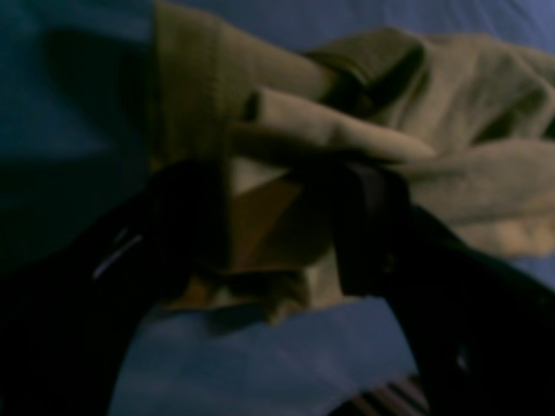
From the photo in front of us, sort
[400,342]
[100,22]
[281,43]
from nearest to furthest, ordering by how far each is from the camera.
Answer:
[100,22] → [281,43] → [400,342]

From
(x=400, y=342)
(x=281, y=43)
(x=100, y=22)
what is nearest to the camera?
(x=100, y=22)

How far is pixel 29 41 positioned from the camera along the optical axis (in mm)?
89

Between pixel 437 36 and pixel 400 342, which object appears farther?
pixel 400 342

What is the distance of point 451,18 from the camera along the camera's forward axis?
160 millimetres

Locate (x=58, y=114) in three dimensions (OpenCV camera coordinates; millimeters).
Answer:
(-66, -28, 94)

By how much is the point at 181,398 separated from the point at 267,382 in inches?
1.56

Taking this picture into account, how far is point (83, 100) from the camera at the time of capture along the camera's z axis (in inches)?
3.80

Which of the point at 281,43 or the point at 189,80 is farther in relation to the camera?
the point at 281,43

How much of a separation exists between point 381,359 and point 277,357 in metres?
0.069

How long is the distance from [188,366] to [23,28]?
126 mm

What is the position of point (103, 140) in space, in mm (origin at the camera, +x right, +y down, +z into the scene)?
(-56, -22, 101)

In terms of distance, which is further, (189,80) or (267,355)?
(267,355)

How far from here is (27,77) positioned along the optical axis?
0.296 feet

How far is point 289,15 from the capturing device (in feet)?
0.400

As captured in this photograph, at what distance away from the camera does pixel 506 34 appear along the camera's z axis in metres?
0.180

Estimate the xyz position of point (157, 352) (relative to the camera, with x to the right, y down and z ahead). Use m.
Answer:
(-0.046, 0.055, 0.118)

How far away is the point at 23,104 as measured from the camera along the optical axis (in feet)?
0.297

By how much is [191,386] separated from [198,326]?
2.6 centimetres

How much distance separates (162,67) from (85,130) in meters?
0.031

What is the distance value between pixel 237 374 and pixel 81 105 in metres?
0.120

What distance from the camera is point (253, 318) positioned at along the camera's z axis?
0.442ft

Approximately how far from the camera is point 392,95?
0.130 meters
